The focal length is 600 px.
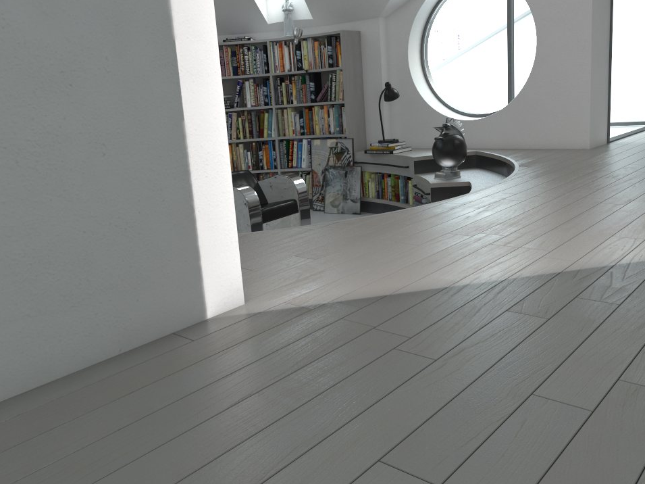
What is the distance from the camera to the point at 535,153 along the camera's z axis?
5532mm

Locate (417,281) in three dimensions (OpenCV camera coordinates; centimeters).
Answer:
(34, 14, 216)

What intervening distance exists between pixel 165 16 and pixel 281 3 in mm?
5755

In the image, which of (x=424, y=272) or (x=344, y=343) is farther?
(x=424, y=272)

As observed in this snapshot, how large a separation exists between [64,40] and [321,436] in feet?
3.75

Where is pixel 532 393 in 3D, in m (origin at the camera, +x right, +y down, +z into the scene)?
(0.47, 0.34, 1.35)

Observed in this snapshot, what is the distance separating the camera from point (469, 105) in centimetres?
2564

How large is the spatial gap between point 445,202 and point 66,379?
2.49 metres

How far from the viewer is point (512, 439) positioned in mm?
1177

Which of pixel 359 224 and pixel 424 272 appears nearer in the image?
pixel 424 272

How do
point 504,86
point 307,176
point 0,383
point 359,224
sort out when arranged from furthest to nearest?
point 504,86
point 307,176
point 359,224
point 0,383

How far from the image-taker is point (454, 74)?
25.6 m

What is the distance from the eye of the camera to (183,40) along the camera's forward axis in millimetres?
1753

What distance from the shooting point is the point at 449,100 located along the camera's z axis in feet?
85.2

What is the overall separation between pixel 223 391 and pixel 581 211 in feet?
7.52

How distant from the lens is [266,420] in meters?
1.31

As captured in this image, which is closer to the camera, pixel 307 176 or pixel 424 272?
pixel 424 272

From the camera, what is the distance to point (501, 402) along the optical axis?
1.31 metres

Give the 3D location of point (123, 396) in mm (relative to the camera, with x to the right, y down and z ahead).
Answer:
(-484, 374, 1470)

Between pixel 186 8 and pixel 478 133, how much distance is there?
16.4 feet

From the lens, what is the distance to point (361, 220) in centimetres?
323

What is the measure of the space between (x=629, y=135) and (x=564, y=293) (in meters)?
5.36

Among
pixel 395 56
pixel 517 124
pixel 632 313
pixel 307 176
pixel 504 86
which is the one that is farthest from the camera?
pixel 504 86
